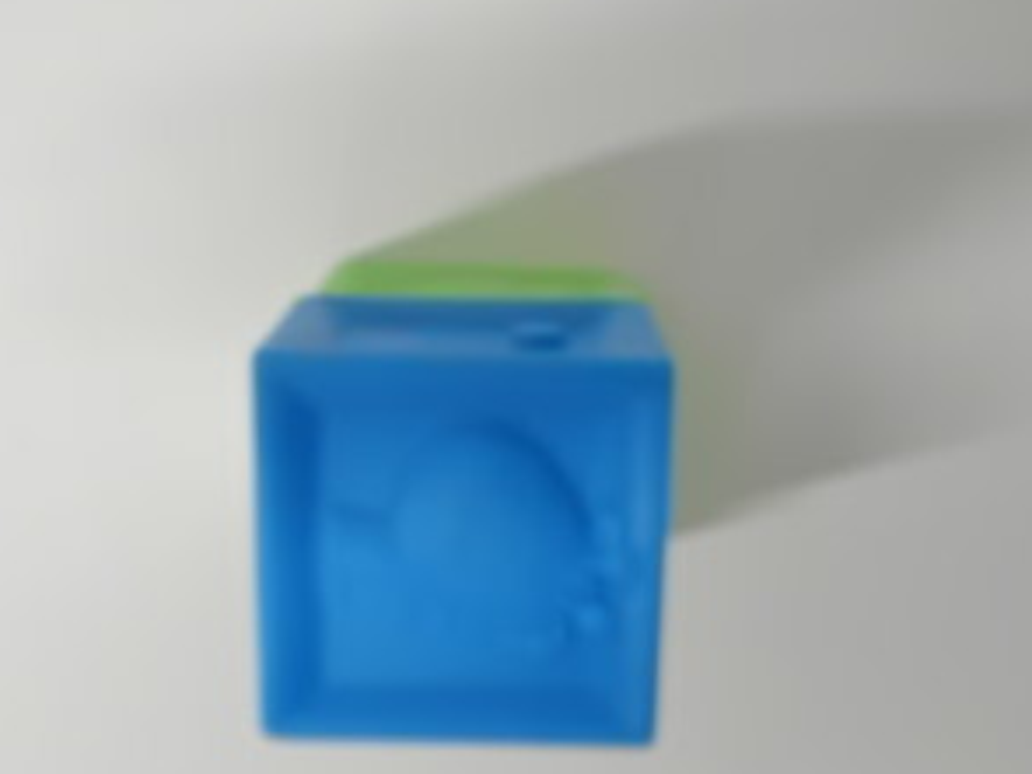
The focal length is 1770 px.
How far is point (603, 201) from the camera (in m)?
0.32
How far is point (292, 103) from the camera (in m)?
0.31
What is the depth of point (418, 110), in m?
0.31
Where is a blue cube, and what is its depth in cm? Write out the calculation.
Location: (463, 453)
Edge pixels: (260, 513), (666, 513)
Apparent size = 666 - 260 = 406 px
Actual size ≈ 5.3 cm
Depth = focal length · actual size / apparent size = 1770 · 5.3 / 406 = 23.1 cm
